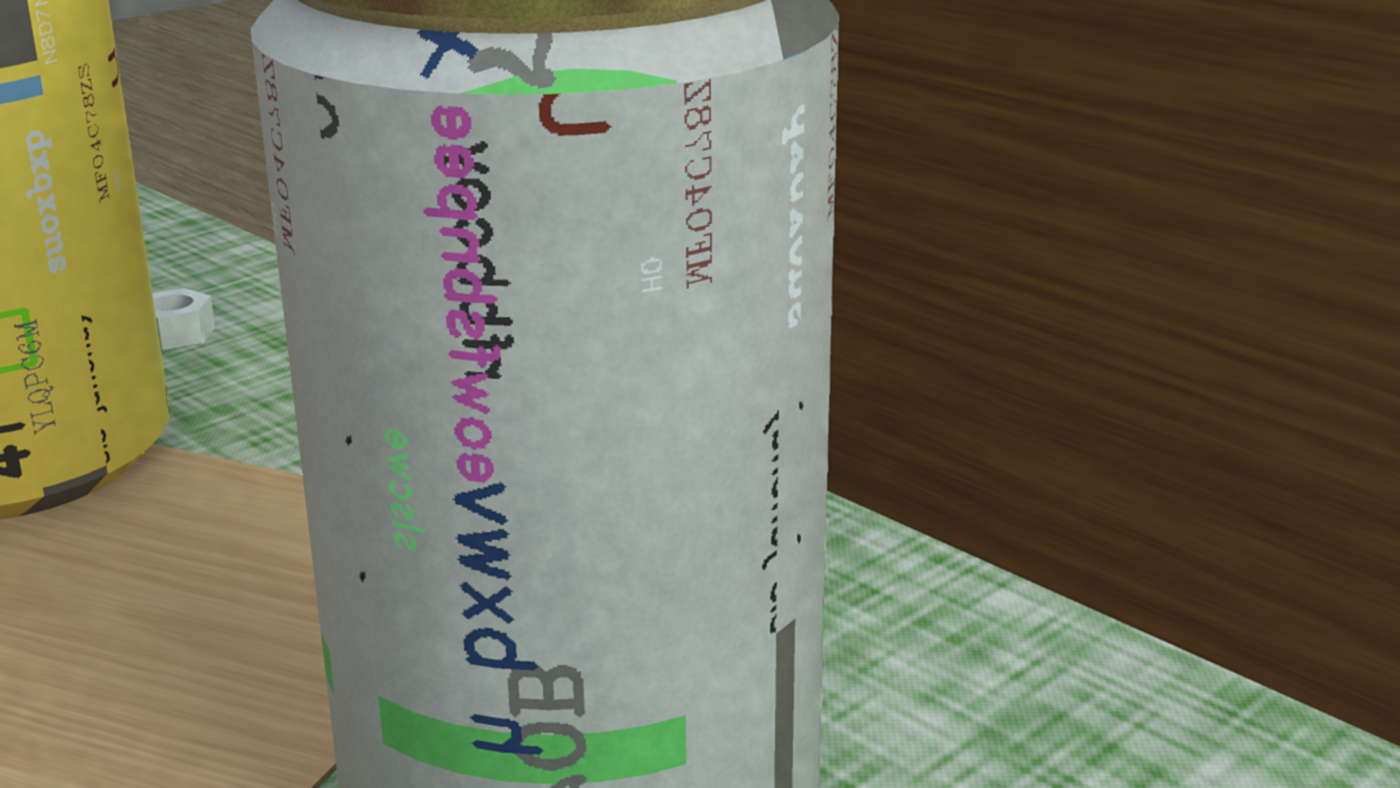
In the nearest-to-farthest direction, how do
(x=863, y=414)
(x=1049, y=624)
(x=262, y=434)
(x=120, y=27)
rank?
(x=1049, y=624) < (x=262, y=434) < (x=863, y=414) < (x=120, y=27)

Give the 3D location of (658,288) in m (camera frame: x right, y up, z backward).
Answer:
(-0.004, 0.011, -0.189)

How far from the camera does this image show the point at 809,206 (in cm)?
20.1

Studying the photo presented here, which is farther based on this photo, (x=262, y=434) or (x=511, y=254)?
(x=262, y=434)

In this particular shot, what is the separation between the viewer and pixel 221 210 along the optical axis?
2581 mm

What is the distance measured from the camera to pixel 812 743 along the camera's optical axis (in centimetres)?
23.9

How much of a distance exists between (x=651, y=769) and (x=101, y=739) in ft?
0.345

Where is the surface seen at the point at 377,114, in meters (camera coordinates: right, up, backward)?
(-0.033, 0.029, -0.182)

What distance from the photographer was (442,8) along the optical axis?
177mm

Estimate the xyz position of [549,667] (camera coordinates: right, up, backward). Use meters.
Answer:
(-0.018, -0.032, -0.206)

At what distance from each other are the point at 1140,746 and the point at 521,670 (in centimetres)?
11.2

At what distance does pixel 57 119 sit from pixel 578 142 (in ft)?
0.554

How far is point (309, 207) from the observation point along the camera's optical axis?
0.194 metres

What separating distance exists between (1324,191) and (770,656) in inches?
15.42

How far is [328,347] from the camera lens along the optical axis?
0.657 ft

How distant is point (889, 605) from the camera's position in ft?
1.015

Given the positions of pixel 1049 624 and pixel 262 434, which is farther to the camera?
pixel 262 434

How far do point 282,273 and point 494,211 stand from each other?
37 millimetres

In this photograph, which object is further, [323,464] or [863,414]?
[863,414]

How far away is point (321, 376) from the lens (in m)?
0.203

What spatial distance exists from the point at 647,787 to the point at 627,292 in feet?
0.213

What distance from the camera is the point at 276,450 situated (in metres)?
0.366

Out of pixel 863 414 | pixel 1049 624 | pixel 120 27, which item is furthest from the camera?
pixel 120 27
